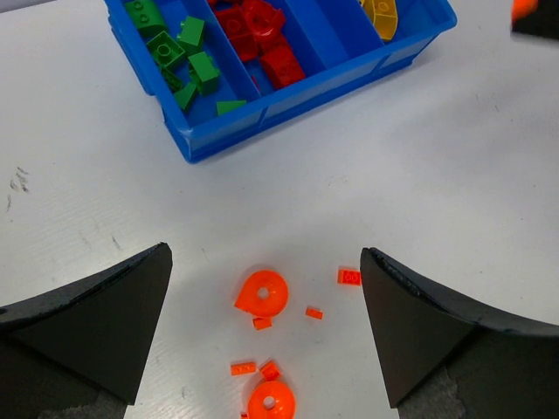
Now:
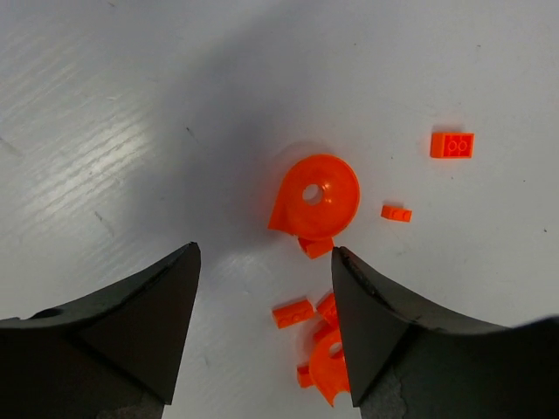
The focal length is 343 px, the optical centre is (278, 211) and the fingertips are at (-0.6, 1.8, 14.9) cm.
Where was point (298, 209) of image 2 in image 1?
[253, 298]
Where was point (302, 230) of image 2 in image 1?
[254, 310]
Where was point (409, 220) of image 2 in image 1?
[320, 317]
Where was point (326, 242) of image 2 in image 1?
[268, 320]
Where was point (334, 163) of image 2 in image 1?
[276, 276]
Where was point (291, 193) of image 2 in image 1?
[250, 288]
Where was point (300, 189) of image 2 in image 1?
[256, 288]
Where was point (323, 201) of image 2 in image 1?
[269, 297]
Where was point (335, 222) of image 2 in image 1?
[274, 308]
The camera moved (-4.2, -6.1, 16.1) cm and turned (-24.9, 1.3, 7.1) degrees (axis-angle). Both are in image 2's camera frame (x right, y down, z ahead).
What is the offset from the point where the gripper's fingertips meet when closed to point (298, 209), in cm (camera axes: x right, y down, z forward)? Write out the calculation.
In image 1: (253, 298)
Lens distortion: small
Without the rotation = (253, 298) rotated by (24.9, -1.3, -7.1) degrees = (247, 150)
Disparity in y = 150 - 209 = -59 px
Pixels from centre = 150 - 211 = -61 px
Depth = (focal length · move down - pixels from centre · move ahead) / disparity = (343 · (-6.1) - (-61) · 16.1) / (-59) = (-2092.3 - (-982.1)) / (-59) = -1110.2 / (-59) = 18.8 cm
Right of the camera = (x - centre x) · depth / focal length = (298 - 278) · 18.8 / 343 = 1.1 cm
Down from the camera = (y - centre y) · depth / focal length = (209 - 211) · 18.8 / 343 = -0.1 cm
Offset = (right, down, depth) - fingertips = (1.1, -0.1, 18.8) - (-0.6, 1.8, 14.9) = (1.7, -1.9, 3.9) cm
Between the fingers? no
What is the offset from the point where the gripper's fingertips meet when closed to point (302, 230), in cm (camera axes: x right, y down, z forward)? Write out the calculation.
In image 1: (254, 310)
Lens distortion: small
Without the rotation = (254, 310) rotated by (24.9, -1.3, -7.1) degrees = (250, 161)
Disparity in y = 161 - 230 = -69 px
Pixels from centre = 161 - 211 = -50 px
Depth = (focal length · move down - pixels from centre · move ahead) / disparity = (343 · (-6.1) - (-50) · 16.1) / (-69) = (-2092.3 - (-805)) / (-69) = -1287.3 / (-69) = 18.7 cm
Right of the camera = (x - centre x) · depth / focal length = (302 - 278) · 18.7 / 343 = 1.3 cm
Down from the camera = (y - centre y) · depth / focal length = (230 - 211) · 18.7 / 343 = 1.0 cm
Offset = (right, down, depth) - fingertips = (1.3, 1.0, 18.7) - (-0.6, 1.8, 14.9) = (1.9, -0.8, 3.8) cm
Between the fingers? no
